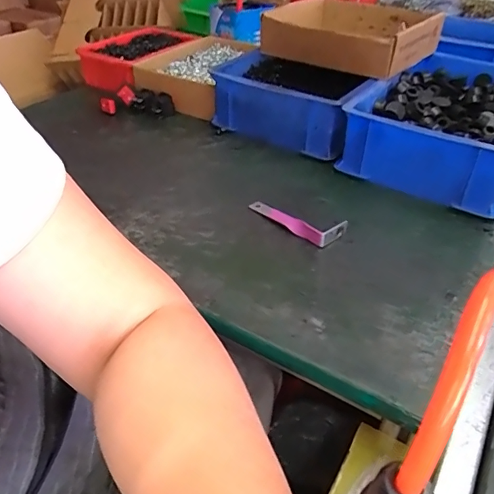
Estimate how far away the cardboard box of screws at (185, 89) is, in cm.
77.5
